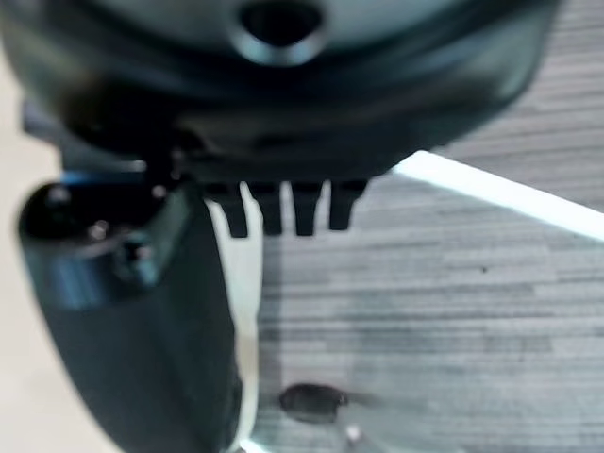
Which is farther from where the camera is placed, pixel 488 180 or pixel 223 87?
pixel 488 180

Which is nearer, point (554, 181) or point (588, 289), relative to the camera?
point (588, 289)

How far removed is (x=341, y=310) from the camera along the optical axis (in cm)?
59.8

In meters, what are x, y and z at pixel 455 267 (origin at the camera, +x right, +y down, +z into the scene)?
(0.320, 0.067, 0.585)

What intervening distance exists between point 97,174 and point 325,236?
600mm

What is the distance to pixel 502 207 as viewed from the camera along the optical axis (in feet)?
1.997

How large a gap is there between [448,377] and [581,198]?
0.466m

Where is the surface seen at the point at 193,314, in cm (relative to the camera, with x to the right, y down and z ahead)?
(-3.3, 2.5, 8.9)

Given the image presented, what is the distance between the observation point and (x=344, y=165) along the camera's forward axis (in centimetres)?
6.7

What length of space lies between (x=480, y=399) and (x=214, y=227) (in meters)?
0.610

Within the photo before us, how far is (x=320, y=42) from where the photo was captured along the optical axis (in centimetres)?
4.5

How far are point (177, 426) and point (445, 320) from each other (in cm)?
57.2

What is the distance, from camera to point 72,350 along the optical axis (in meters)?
0.075

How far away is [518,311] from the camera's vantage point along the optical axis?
0.536m

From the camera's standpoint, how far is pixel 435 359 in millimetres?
536

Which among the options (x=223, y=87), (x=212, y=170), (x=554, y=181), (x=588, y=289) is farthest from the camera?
(x=554, y=181)

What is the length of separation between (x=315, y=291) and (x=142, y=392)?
21.59 inches

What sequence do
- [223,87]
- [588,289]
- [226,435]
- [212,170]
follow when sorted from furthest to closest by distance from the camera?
[588,289], [226,435], [212,170], [223,87]

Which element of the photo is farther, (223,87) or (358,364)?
(358,364)

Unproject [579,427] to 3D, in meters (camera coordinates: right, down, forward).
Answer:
(0.474, 0.325, 0.462)

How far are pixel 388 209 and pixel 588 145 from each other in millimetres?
460

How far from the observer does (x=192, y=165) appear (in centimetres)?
6.9

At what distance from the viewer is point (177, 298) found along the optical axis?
0.266 ft
